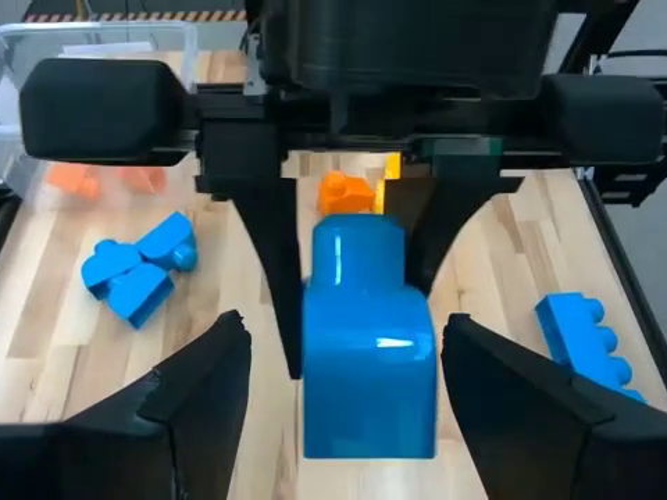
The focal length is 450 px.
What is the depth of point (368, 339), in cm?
10.8
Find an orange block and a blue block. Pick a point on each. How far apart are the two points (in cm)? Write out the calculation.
Orange block: pixel (345, 189), depth ≈ 52.8 cm
Blue block: pixel (368, 339), depth ≈ 10.8 cm
Difference in the image plane ≈ 10.1 cm
Depth difference = 52.8 - 10.8 = 42.0 cm
Distance = sqrt(difference in the image plane^2 + depth difference^2) = sqrt(10.1^2 + 42.0^2) = 43.2 cm
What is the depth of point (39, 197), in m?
0.558
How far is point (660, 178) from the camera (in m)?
0.717
